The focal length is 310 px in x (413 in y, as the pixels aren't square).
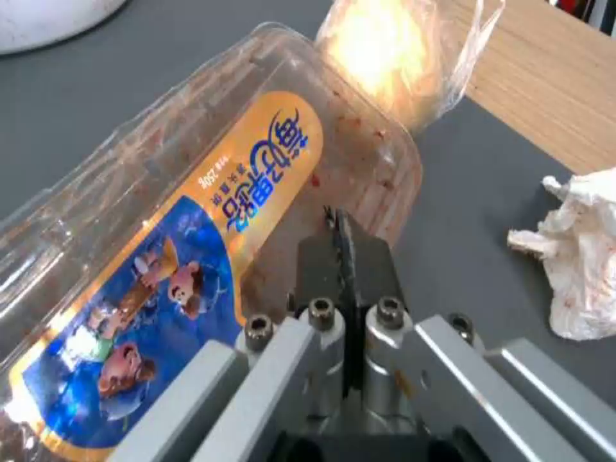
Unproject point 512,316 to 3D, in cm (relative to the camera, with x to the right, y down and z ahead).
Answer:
(9.7, 3.1, 14.8)

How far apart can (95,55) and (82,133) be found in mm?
54

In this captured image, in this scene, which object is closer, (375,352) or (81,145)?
(375,352)

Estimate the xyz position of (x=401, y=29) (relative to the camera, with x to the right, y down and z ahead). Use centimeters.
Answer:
(5.1, -8.2, 17.0)

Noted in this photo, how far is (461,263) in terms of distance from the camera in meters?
0.158

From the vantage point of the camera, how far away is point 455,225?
0.168 meters

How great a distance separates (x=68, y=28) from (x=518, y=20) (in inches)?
15.15

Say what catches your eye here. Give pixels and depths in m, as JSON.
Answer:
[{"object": "knotted bag", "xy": [392, 58], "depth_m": 0.173}]

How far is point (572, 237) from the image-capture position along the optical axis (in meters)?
0.149

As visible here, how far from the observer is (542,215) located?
17.9 centimetres

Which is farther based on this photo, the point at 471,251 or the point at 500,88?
the point at 500,88

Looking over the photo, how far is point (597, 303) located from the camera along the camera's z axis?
139 millimetres

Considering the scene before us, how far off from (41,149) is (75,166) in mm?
21

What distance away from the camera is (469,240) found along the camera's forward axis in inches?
6.49

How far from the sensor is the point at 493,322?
0.477 feet

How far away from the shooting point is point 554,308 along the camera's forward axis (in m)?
0.150

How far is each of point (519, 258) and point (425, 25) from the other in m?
0.109
